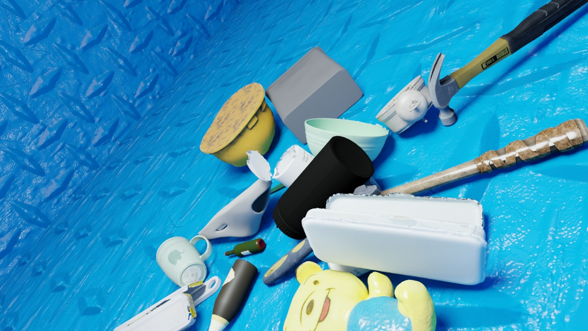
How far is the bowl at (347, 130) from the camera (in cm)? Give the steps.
Edge pixels: (305, 131), (386, 139)
Physical size across the view ≈ 14.9 cm
Size in pixels = √((386 − 305)² + (139 − 131)²) = 81 px
Focal length ≈ 420 px
Distance from the camera = focal length × physical size ÷ size in pixels = 420 × 14.9 ÷ 81 = 77.3 cm
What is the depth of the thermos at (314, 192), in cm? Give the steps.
Edge pixels: (279, 229), (361, 147)
Physical size across the view ≈ 19.2 cm
Size in pixels = √((361 − 279)² + (229 − 147)²) = 116 px
Distance from the camera = focal length × physical size ÷ size in pixels = 420 × 19.2 ÷ 116 = 69.5 cm
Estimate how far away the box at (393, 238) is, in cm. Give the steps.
Edge pixels: (303, 229), (487, 243)
Physical size across the view ≈ 23.1 cm
Size in pixels = √((487 − 303)² + (243 − 229)²) = 185 px
Distance from the camera = focal length × physical size ÷ size in pixels = 420 × 23.1 ÷ 185 = 52.4 cm
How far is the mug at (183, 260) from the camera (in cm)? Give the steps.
Edge pixels: (156, 254), (210, 254)
Physical size across the view ≈ 11.6 cm
Size in pixels = 210 − 156 = 54 px
Distance from the camera = focal length × physical size ÷ size in pixels = 420 × 11.6 ÷ 54 = 90.2 cm
